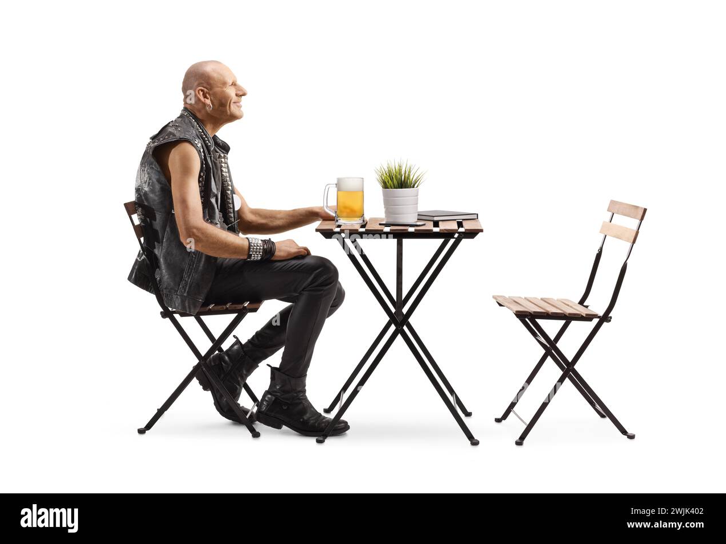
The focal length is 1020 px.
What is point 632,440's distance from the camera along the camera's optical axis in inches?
200

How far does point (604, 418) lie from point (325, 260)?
1743 millimetres

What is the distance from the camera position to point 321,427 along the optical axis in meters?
5.14

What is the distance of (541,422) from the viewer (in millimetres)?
5352

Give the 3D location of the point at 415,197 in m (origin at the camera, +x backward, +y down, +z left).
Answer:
(-5.04, -0.37, -0.26)

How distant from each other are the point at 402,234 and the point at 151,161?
1.28 m

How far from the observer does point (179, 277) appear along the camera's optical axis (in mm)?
5007

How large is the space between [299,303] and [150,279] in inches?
29.9

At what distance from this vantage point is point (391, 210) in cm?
500

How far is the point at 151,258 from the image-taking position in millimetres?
5116

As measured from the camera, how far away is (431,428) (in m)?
5.27

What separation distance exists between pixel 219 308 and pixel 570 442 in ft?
6.09

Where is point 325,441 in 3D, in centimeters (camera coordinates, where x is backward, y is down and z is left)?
(-507, 84, 18)

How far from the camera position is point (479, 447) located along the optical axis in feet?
16.3

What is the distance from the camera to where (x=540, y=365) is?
17.5 feet

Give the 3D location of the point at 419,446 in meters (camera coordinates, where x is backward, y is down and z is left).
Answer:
(-4.98, 0.85, -0.28)

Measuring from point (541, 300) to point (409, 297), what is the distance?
71 cm

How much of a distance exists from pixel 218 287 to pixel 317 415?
819 millimetres
